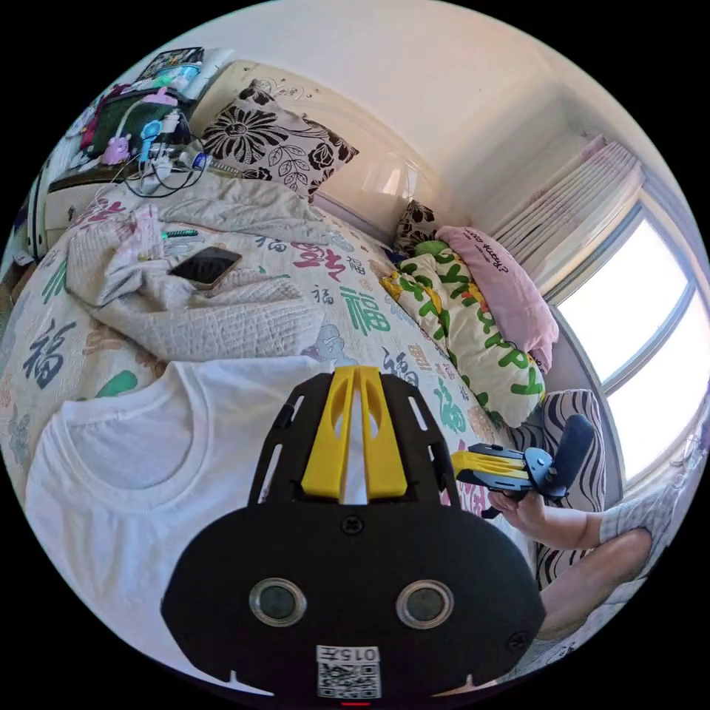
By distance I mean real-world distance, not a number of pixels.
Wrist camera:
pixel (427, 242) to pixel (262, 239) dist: 0.87 metres
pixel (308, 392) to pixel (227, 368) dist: 0.17 metres
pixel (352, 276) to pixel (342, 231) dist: 0.37 metres
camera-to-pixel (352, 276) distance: 0.59 metres
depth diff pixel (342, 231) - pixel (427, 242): -0.17 metres
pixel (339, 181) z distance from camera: 0.86 metres
